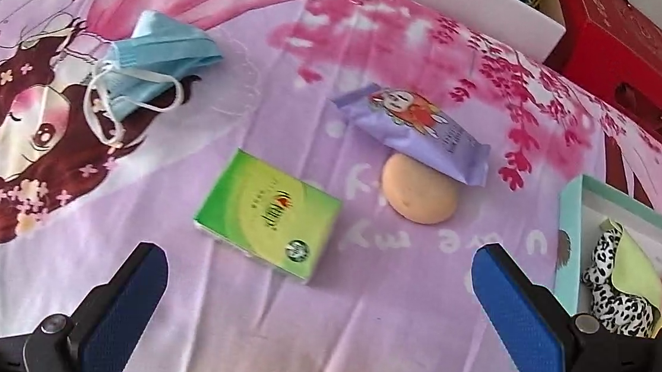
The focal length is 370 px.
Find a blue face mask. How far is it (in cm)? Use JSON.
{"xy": [153, 64], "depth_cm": 21.1}
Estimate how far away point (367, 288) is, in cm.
18.7
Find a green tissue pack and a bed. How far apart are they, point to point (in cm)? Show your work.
Green tissue pack: at (269, 214), depth ≈ 17.8 cm
Bed: at (260, 358), depth ≈ 15.8 cm
Offset across the image ≈ 7.2 cm
Depth offset = 17.8 - 15.8 = 2.0 cm
Straight-line distance = sqrt(offset across the image^2 + depth offset^2) = sqrt(7.2^2 + 2.0^2) = 7.5 cm
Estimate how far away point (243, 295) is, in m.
0.175
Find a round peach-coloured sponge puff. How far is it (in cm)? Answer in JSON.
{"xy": [418, 190], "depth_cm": 21.2}
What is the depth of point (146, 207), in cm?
18.9
